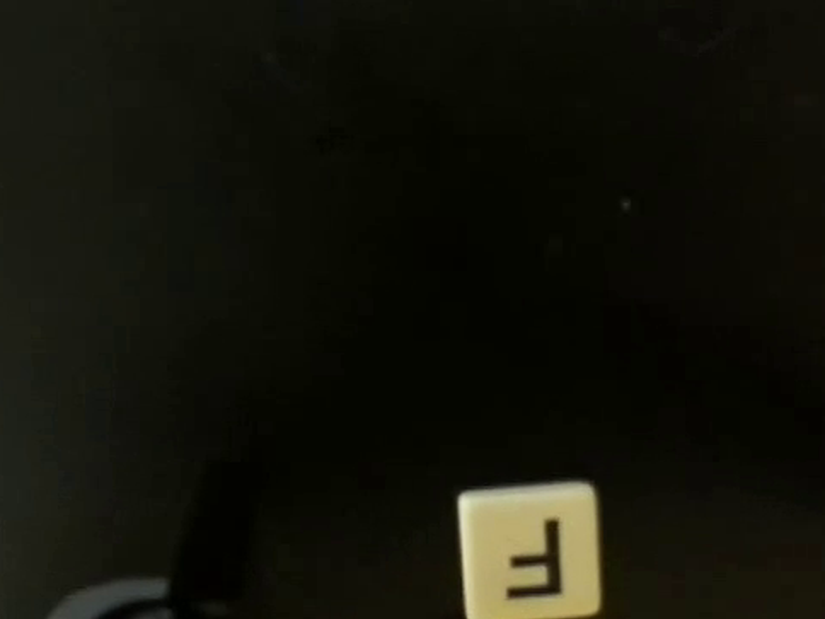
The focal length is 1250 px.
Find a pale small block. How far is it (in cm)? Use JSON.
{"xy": [529, 529], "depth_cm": 17.7}
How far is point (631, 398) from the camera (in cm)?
17.3
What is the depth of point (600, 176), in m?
0.167
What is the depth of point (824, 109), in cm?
16.6
